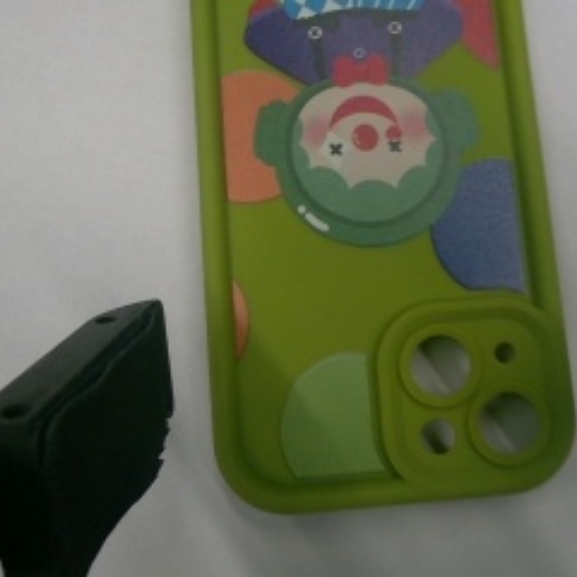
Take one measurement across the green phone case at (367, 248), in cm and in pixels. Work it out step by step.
Real size ~ 7.7 cm
Opposite edges: (205, 259), (550, 237)
Size in pixels = sqrt((550 - 205)**2 + (259 - 237)**2) = 346 px
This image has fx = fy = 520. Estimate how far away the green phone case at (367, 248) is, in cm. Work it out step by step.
Depth = focal length * real size / size in pixels = 520 * 7.7 / 346 = 11.6 cm
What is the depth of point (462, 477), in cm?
10.7
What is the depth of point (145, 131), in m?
0.127
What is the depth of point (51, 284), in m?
0.123
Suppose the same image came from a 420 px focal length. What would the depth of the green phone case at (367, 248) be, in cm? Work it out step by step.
Depth = focal length * real size / size in pixels = 420 * 7.7 / 346 = 9.3 cm
